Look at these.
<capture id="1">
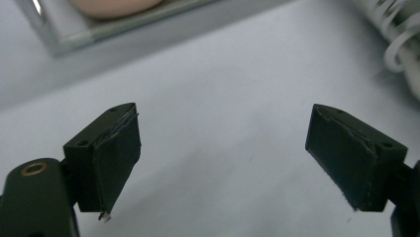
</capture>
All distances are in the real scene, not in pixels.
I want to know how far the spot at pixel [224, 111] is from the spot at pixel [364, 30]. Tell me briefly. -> ~183 mm
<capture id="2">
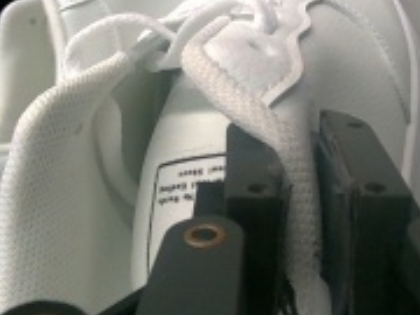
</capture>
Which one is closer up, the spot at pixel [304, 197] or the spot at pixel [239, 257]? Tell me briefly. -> The spot at pixel [239, 257], by the look of it.
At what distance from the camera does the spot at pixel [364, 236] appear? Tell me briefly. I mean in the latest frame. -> Approximately 75 mm.
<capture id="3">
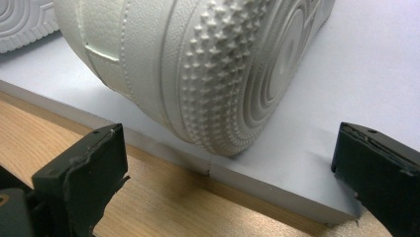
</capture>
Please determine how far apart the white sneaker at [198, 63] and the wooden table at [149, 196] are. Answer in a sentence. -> That's roughly 87 mm.
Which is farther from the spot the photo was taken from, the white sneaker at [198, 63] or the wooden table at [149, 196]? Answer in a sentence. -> The wooden table is more distant.
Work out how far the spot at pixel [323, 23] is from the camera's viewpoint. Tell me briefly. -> 181 mm.
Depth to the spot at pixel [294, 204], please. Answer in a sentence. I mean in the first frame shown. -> I'd estimate 131 mm.
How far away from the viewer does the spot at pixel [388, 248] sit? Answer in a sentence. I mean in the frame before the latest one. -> I'd say 75 mm.
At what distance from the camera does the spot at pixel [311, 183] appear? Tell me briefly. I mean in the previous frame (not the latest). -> Somewhere near 90 mm.
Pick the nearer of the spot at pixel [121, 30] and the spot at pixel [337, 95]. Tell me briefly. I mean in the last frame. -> The spot at pixel [121, 30], it seems.
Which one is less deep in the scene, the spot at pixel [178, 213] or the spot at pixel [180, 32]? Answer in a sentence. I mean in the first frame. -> The spot at pixel [178, 213] is closer to the camera.
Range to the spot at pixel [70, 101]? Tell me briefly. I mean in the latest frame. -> About 136 mm.
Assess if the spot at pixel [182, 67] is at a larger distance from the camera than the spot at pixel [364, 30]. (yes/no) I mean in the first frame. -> no
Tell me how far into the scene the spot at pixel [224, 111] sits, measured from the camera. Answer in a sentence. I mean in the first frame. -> The depth is 162 mm.
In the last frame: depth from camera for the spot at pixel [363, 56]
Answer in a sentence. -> I'd say 151 mm.
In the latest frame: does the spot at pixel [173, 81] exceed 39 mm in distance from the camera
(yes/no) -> yes
